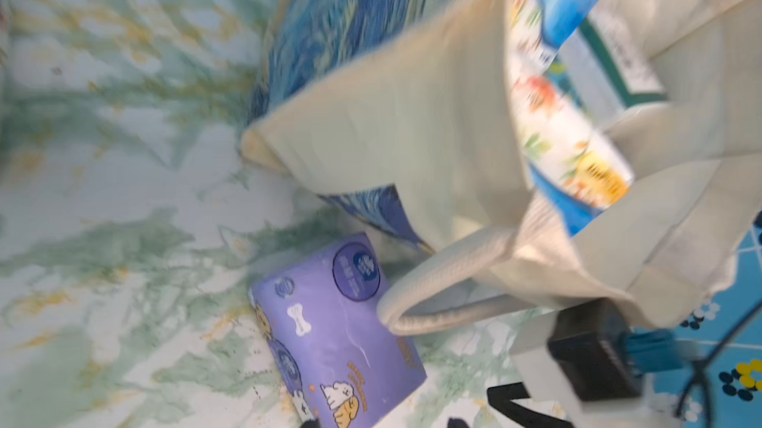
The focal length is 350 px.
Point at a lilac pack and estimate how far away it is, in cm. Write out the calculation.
Pixel: (352, 369)
Opposite edges: (304, 261), (375, 423)
Size in pixels = √((375 − 304)² + (423 − 261)²) = 177 px
True size ≈ 13.0 cm
Distance = focal length × true size ÷ size in pixels = 350 × 13.0 ÷ 177 = 25.7 cm
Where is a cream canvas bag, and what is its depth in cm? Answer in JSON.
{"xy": [400, 124], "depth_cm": 16.3}
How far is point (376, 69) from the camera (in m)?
0.149
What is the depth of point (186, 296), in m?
0.270
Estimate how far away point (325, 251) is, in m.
0.278
